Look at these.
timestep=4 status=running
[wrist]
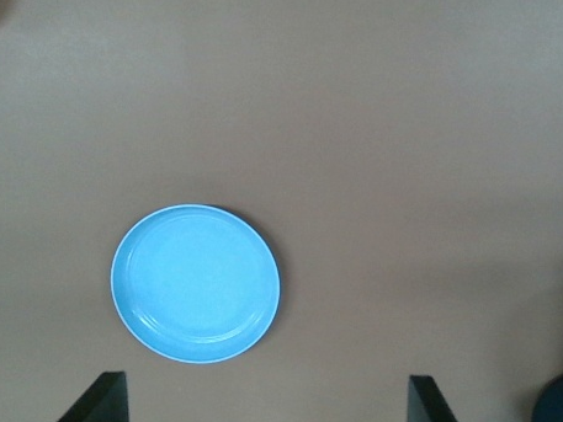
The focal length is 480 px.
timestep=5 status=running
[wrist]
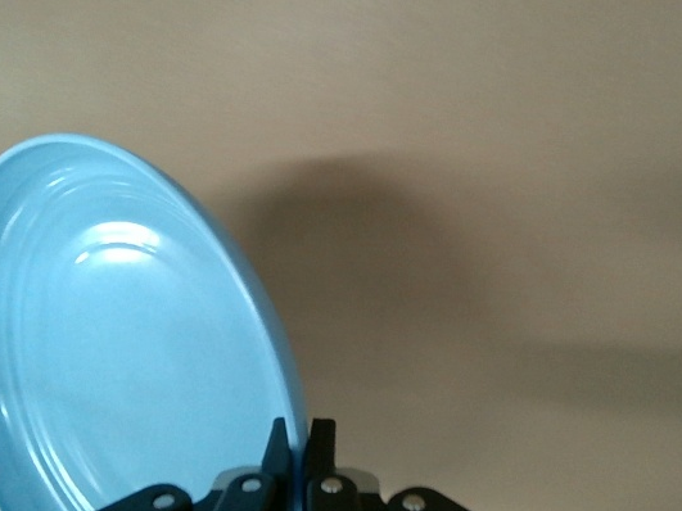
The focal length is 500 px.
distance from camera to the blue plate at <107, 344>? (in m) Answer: 0.17
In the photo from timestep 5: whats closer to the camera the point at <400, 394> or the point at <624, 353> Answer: point at <624, 353>
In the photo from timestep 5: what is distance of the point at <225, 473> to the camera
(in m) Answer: 0.12
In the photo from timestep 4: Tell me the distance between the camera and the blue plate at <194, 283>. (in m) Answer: 0.58
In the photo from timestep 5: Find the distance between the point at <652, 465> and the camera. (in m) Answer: 0.25
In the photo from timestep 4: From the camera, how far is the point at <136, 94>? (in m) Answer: 0.54
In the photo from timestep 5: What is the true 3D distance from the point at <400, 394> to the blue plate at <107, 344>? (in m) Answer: 0.17
